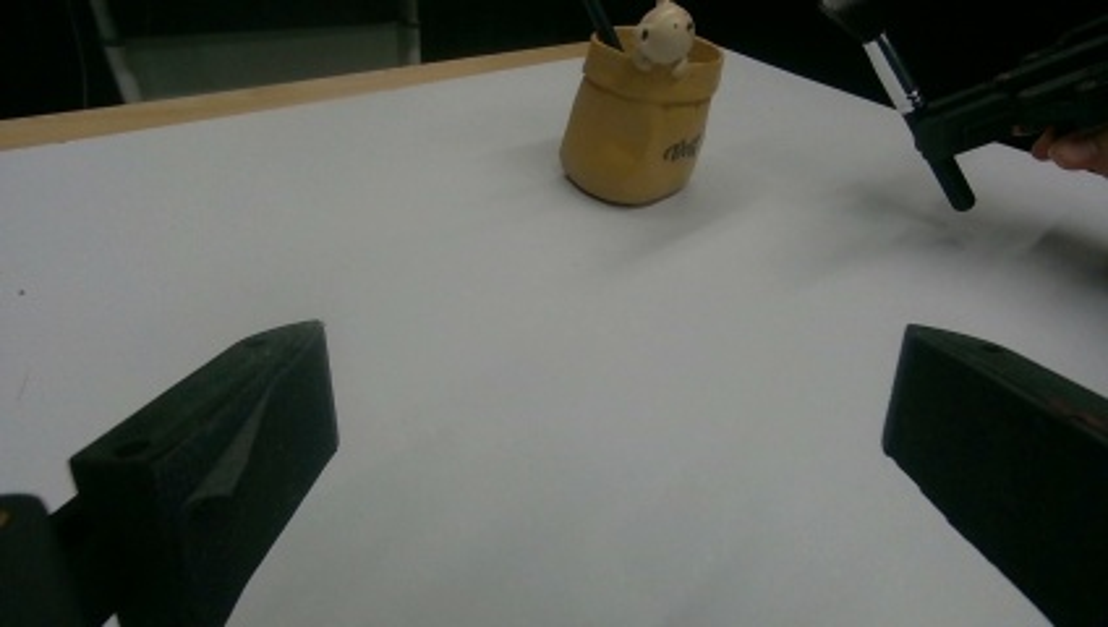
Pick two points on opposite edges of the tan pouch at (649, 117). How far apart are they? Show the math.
Real span ≈ 7.2 cm
Endpoints: (577, 97), (702, 133)
Apparent span = √((702 − 577)² + (133 − 97)²) = 130 px
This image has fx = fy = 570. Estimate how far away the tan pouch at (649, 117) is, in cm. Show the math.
Depth = focal length × real span / apparent span = 570 × 7.2 / 130 = 31.6 cm
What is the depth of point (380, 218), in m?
0.287
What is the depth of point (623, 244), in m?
0.295
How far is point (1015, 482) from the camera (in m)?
0.069
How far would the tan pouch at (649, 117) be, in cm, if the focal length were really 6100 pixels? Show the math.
Depth = focal length × real span / apparent span = 6100 × 7.2 / 130 = 337.8 cm
